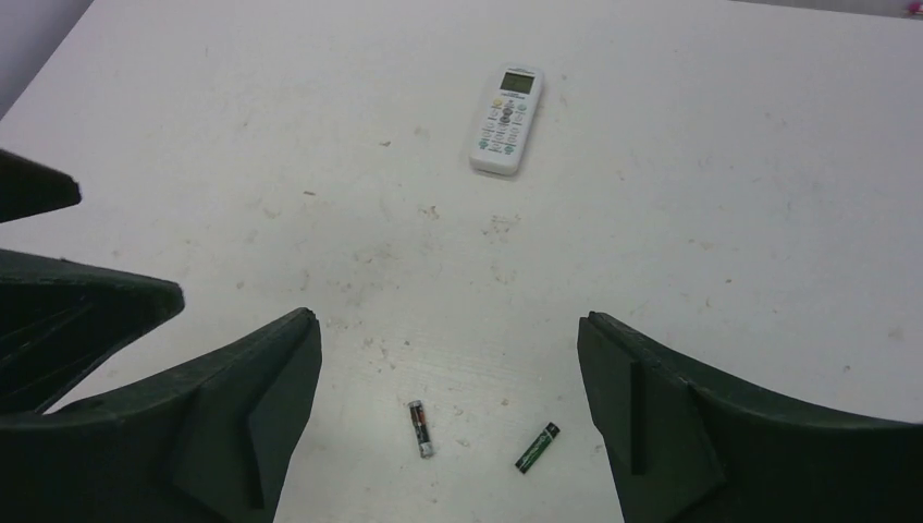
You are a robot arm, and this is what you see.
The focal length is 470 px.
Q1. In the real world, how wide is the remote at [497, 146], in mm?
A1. It measures about 48 millimeters.

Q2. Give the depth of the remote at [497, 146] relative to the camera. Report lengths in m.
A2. I'd estimate 0.453 meters.

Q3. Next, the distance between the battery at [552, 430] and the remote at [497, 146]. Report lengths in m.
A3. The distance is about 0.259 meters.

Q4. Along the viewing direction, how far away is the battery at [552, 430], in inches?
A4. The camera is 14.0 inches from the battery at [552, 430].

